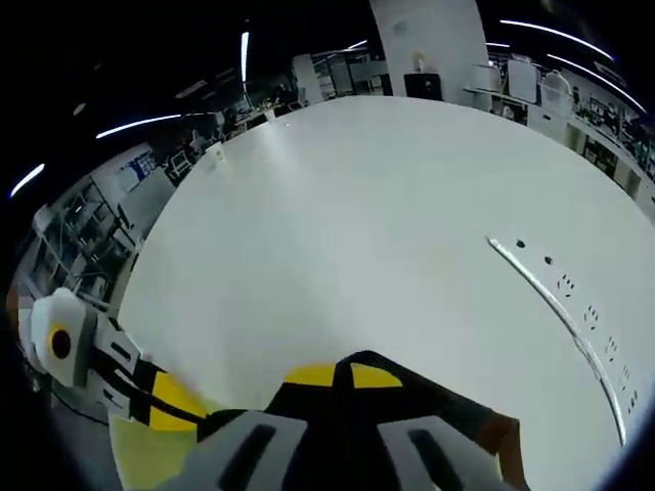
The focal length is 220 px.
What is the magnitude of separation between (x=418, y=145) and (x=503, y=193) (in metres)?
0.193

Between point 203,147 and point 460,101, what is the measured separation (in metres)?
5.278

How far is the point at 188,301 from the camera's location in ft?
0.731

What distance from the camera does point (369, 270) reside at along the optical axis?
0.188 metres

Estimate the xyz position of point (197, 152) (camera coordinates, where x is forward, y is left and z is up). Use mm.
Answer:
(3874, 3372, 2620)

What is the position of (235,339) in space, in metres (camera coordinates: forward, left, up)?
(0.170, 0.091, -0.069)

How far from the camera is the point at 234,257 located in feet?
0.829

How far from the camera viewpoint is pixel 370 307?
16.5 centimetres

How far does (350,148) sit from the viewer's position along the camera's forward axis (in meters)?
0.389

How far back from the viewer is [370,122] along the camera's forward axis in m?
0.511

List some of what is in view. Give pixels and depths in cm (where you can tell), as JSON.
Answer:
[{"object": "table", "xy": [358, 205], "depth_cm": 25.4}, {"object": "template", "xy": [137, 456]}]

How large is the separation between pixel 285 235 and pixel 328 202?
0.073m

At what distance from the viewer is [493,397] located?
0.093 m

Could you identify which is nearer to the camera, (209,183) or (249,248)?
(249,248)

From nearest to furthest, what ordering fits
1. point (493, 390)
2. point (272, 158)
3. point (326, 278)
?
point (493, 390) → point (326, 278) → point (272, 158)

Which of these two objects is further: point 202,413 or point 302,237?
point 302,237

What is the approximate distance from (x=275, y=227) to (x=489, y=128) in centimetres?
55.3

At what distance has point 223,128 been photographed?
157.00 inches
